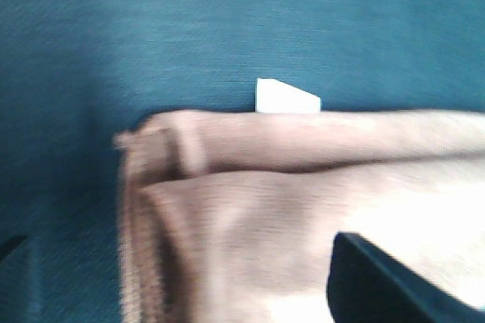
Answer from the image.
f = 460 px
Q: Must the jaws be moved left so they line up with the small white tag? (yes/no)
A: No.
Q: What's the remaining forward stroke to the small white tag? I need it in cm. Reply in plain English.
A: The small white tag: 8.4 cm.
